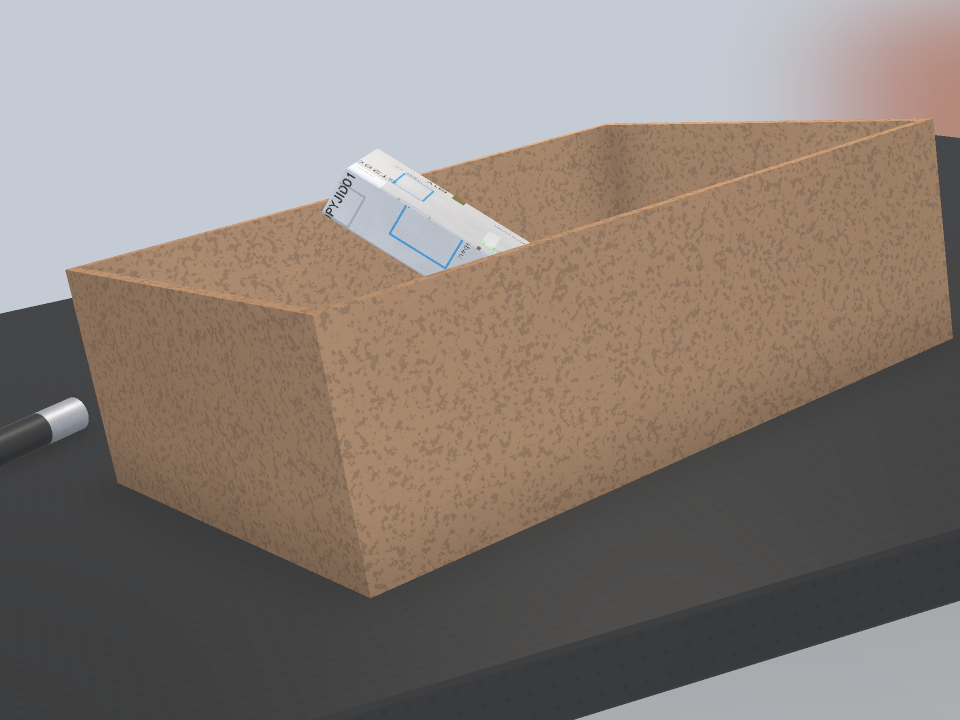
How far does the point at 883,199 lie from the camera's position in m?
0.77

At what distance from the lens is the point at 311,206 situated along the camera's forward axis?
34.13 inches

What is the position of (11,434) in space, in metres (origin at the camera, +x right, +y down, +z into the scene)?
(-0.276, 0.044, 0.890)

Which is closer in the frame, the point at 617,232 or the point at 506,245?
the point at 617,232

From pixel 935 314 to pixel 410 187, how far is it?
0.29 m

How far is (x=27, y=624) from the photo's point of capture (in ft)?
2.13

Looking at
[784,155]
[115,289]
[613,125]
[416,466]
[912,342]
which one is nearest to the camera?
[416,466]

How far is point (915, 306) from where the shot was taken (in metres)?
0.80

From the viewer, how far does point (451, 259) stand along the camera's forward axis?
744 mm

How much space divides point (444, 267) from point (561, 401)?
0.12 metres

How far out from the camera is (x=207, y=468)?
71.4 centimetres

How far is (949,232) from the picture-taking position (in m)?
1.06

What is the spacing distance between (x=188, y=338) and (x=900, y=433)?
1.077 ft

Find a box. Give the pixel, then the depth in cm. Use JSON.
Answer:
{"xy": [413, 217], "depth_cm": 74.1}

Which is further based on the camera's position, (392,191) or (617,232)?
(392,191)

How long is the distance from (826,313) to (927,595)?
20.8 cm

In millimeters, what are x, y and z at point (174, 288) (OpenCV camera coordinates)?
(-139, -33, 687)

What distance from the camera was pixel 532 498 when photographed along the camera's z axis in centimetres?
65.9
